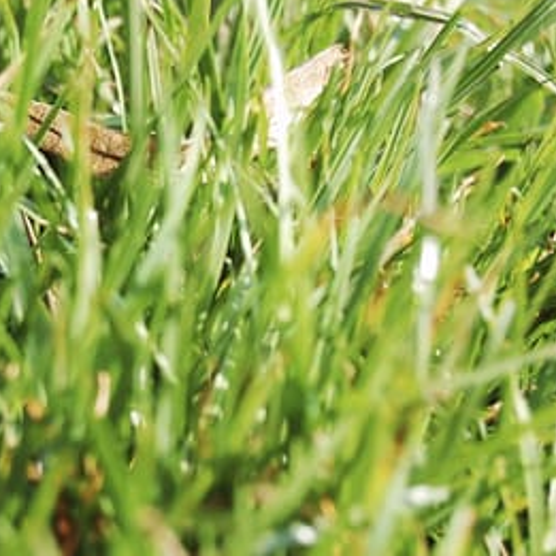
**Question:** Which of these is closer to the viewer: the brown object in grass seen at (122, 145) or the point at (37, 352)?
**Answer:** point at (37, 352)

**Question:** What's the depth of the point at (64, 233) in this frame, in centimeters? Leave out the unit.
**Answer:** 41.3

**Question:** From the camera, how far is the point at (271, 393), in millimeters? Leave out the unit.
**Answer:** 371

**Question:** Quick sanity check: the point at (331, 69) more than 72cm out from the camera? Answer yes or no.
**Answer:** No.

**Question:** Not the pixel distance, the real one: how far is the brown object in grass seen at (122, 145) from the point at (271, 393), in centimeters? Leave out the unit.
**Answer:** 10.3

